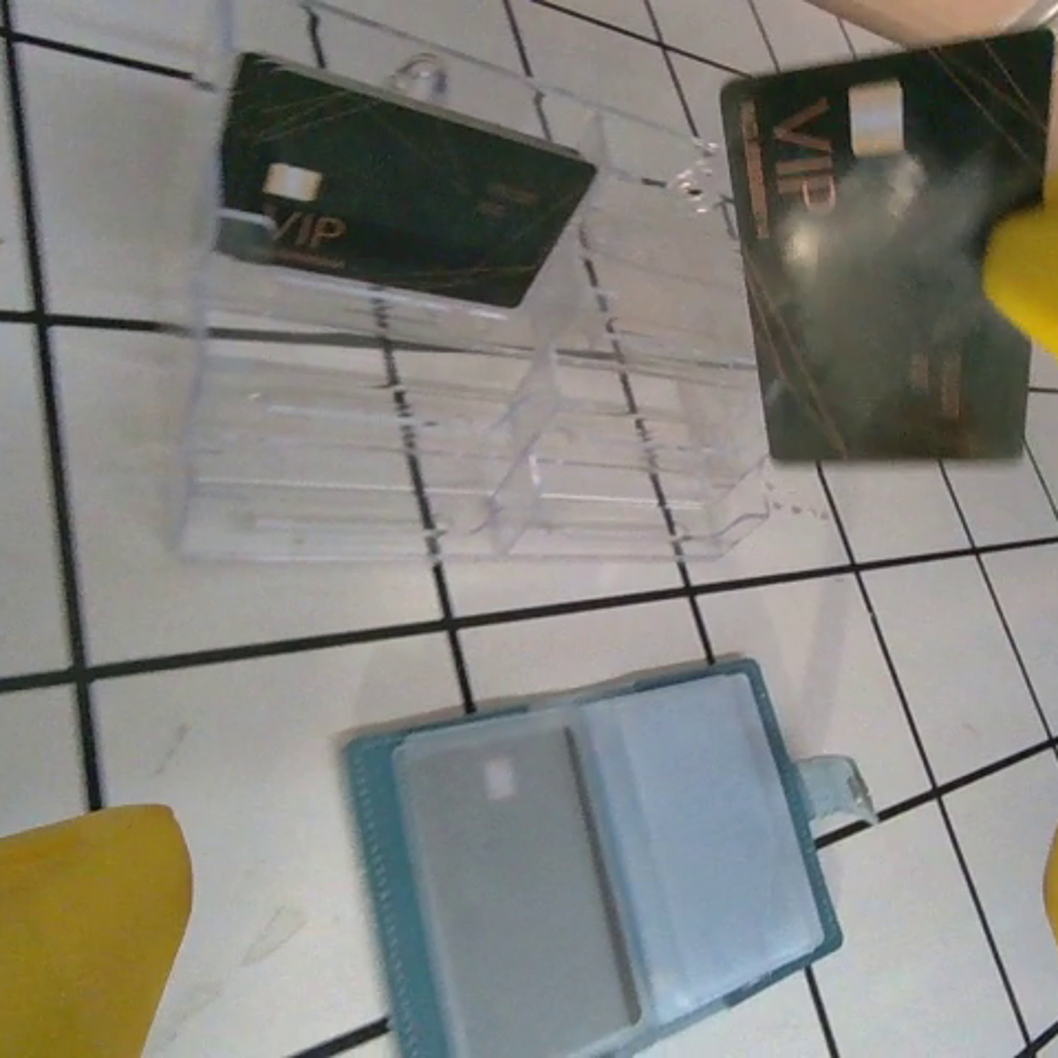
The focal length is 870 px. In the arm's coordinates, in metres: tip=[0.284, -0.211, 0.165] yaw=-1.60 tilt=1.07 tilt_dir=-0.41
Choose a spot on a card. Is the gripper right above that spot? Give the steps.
Card: at (878, 166)
Where the gripper would land: (249, 927)
Error right in the image: about 0.043 m
Error up in the image: about 0.116 m
Image right, in the arm's axes = (cos(yaw), sin(yaw)) = (cos(-1.60), sin(-1.60)) = (-0.029, -1.000)
Image up, in the arm's axes = (-sin(yaw), cos(yaw)) = (1.000, -0.029)
Move = error right * image right + error up * image up = 0.043 * (-0.029, -1.000) + 0.116 * (1.000, -0.029) = (0.115, -0.046) m
New position = tip + move = (0.284, -0.211) + (0.115, -0.046) = (0.399, -0.257) m
Length of the move = sqrt(0.115^2 + (-0.046)^2) = 0.124 m
Lined up (within 0.02 m)? 0.124 >= 0.02, so no
